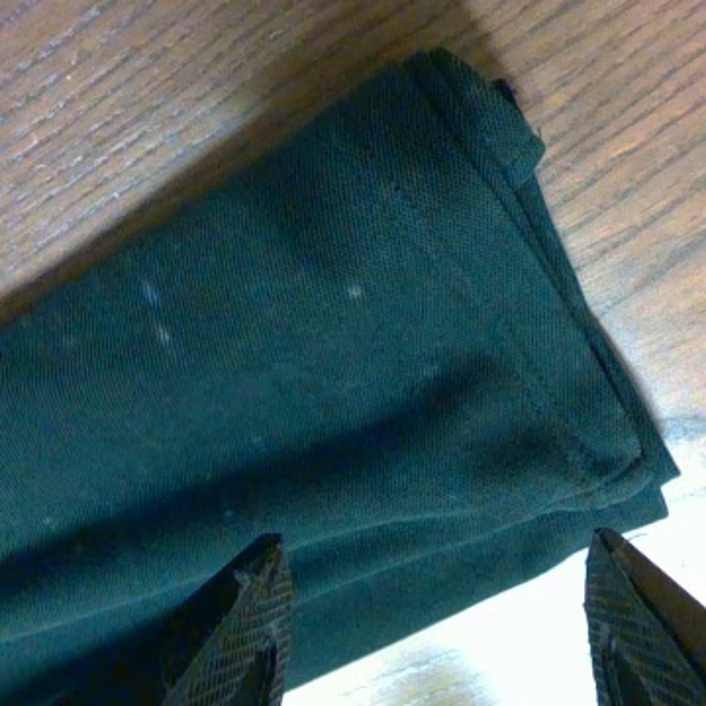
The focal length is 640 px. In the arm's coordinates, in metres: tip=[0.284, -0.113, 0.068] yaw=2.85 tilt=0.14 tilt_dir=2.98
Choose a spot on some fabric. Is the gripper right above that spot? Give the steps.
Fabric: pixel (324, 373)
Where the gripper would land: (394, 365)
Error right in the image ≈ -0.018 m
Error up in the image ≈ -0.002 m
Image right, in the arm's axes = (cos(yaw), sin(yaw)) = (cos(2.85), sin(2.85)) = (-0.958, 0.287)
Image up, in the arm's axes = (-sin(yaw), cos(yaw)) = (-0.287, -0.958)
Move = error right · image right + error up · image up = -0.018 · (-0.958, 0.287) + (-0.002) · (-0.287, -0.958) = (0.018, -0.003) m
Target = tip + move = (0.284, -0.113) + (0.018, -0.003) = (0.302, -0.116) m
Length of the move = √(0.018² + (-0.003)²) = 0.018 m
Lined up (within 0.02 m)? 0.018 < 0.02, so yes
